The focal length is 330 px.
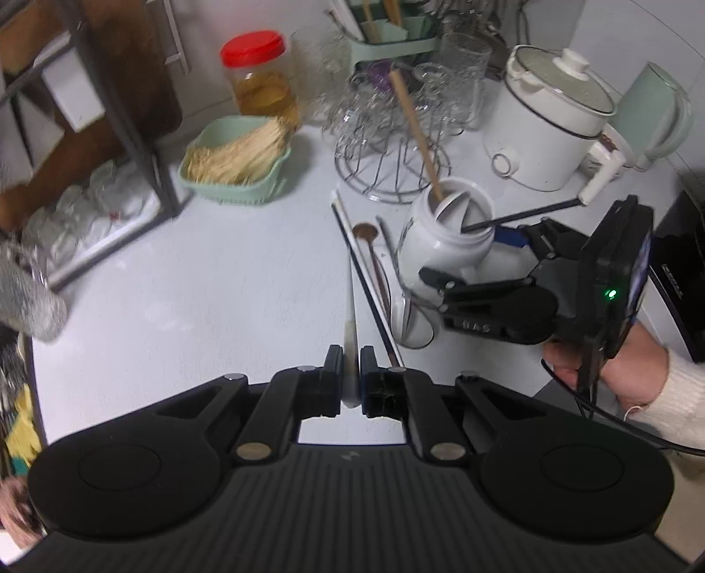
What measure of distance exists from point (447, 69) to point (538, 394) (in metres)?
0.429

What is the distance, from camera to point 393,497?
48mm

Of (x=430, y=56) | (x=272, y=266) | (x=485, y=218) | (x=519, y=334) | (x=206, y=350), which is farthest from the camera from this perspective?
(x=430, y=56)

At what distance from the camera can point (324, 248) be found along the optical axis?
1.284 ft

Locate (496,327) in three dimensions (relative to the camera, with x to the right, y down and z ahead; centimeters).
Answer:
(10.2, 3.3, 21.3)

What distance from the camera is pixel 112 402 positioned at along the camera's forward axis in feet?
0.976

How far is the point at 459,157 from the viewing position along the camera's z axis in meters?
0.470

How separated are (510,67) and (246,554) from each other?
51.7cm

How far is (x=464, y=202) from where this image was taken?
0.932 ft

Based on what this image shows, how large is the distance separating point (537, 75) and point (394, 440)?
17.89 inches

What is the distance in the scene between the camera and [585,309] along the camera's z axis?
157 millimetres

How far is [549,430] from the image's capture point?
0.060 m

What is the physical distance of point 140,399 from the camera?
0.991 feet

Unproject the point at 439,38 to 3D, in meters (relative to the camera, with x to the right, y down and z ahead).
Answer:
(0.144, -0.391, 0.417)

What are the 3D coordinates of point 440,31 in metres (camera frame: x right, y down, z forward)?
(0.150, -0.414, 0.422)

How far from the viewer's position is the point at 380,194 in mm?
432

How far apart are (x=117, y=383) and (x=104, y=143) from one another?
308mm

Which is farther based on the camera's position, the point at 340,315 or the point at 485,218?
the point at 340,315

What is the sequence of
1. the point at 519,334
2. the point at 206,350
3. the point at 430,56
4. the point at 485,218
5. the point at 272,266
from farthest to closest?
the point at 430,56 → the point at 272,266 → the point at 206,350 → the point at 485,218 → the point at 519,334

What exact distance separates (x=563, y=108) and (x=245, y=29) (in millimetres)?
453

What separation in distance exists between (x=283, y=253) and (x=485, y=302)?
0.243m

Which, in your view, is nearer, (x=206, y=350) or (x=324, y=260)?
(x=206, y=350)
